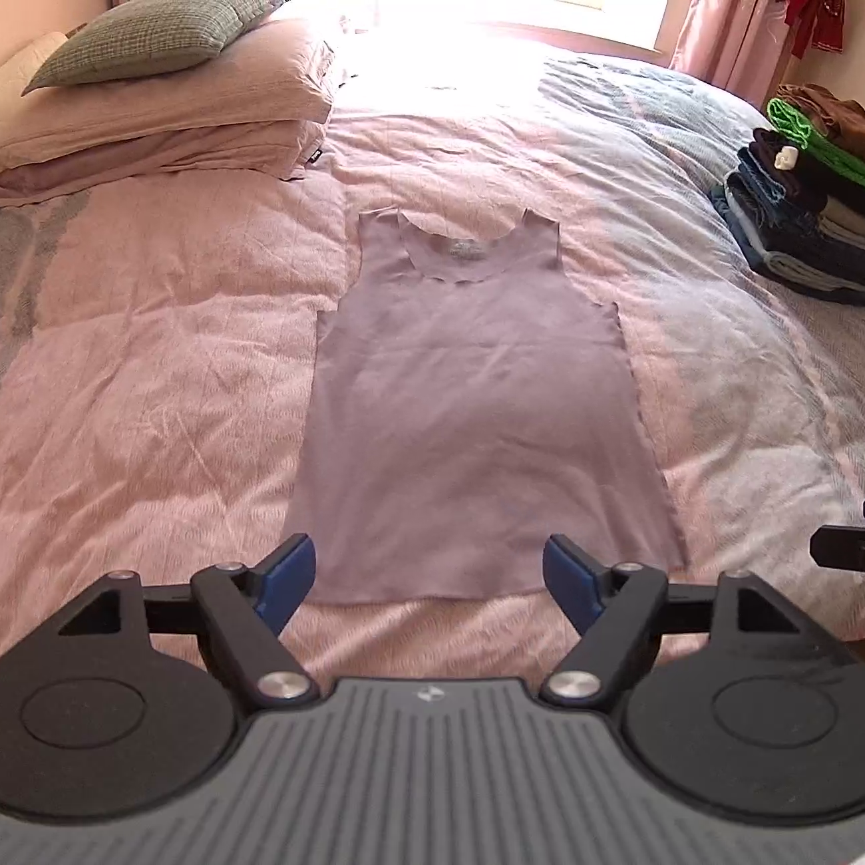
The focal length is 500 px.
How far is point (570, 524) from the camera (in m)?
0.42
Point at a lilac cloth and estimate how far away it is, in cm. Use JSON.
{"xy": [475, 422], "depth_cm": 46.1}
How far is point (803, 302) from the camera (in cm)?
62.9
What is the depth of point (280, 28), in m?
0.67
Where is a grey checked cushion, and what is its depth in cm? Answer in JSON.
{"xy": [109, 55], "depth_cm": 51.8}
